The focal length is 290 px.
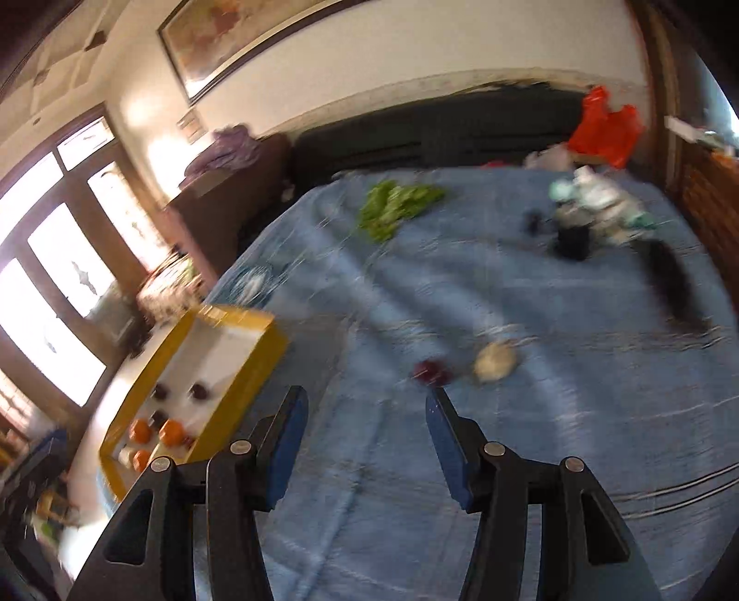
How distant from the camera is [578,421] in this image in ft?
0.559

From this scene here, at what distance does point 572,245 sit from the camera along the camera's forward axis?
0.266 meters

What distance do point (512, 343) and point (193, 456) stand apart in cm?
33.4

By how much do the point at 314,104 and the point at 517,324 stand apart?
73.40 inches

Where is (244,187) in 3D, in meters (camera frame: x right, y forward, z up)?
(-0.676, 1.365, 0.734)

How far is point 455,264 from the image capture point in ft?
1.104

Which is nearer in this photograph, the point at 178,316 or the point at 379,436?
the point at 379,436

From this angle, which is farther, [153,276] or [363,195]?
[153,276]

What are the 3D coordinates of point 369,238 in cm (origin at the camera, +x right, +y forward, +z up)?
(0.7, 44.9, 13.0)

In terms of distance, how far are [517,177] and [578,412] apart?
447 mm

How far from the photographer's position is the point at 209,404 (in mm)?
314

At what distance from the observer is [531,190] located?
39.9cm

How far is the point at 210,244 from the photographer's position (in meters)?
1.287

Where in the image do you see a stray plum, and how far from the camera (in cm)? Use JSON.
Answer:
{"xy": [430, 372], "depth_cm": 23.6}

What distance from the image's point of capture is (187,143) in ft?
6.085

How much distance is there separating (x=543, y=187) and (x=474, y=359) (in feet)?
1.242

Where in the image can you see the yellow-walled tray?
(240,365)

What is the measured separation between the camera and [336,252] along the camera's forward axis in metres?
0.445

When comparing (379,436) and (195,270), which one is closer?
(379,436)
